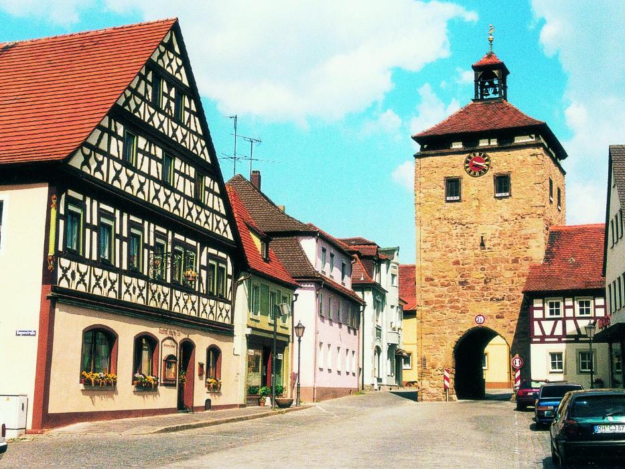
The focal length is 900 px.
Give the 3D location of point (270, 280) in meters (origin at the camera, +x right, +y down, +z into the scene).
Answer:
(-1.90, 2.09, 41.25)

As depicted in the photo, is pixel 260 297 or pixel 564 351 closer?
pixel 260 297

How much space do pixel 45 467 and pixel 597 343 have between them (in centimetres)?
3594

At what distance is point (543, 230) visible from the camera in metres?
51.9

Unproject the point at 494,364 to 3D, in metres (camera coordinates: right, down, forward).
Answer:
(14.95, 10.73, 74.47)

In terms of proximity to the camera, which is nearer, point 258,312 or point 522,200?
point 258,312

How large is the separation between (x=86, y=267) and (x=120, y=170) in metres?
3.51

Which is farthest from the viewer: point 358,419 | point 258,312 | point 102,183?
point 258,312

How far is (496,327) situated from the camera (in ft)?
168

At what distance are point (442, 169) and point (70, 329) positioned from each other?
33913 millimetres

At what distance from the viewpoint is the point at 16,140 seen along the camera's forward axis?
994 inches

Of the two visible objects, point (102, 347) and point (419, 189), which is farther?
point (419, 189)

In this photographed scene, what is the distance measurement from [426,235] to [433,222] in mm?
896

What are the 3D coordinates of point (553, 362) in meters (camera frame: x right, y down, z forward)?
(13.02, 6.93, 48.84)

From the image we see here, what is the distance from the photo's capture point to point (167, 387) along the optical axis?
30.0 m

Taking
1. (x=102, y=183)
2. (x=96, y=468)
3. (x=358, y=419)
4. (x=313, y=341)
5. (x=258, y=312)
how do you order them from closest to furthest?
(x=96, y=468) < (x=102, y=183) < (x=358, y=419) < (x=258, y=312) < (x=313, y=341)

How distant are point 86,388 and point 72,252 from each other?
3797mm

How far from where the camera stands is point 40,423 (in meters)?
22.6

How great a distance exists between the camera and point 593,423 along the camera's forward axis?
16150mm

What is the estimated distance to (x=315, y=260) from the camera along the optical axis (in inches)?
1928

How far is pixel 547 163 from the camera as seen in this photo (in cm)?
5296

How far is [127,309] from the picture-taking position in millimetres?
27084

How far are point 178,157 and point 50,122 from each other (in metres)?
5.88
